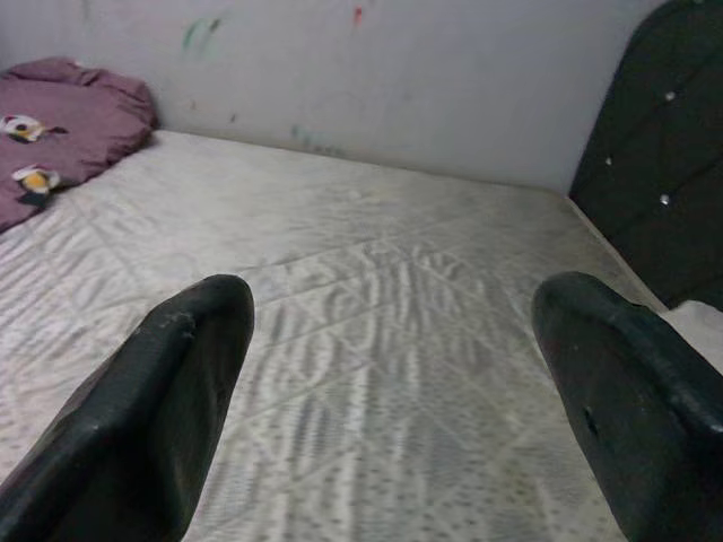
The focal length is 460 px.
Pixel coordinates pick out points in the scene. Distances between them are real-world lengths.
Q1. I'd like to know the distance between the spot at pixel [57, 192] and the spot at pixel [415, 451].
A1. 88.4 cm

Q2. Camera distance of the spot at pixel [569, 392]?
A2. 8.7 cm

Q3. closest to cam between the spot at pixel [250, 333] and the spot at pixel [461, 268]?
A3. The spot at pixel [250, 333]

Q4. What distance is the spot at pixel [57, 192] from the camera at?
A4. 94.8 cm

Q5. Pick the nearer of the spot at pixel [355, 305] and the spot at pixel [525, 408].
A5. The spot at pixel [525, 408]

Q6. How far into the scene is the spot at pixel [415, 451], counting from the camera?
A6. 53.0 cm

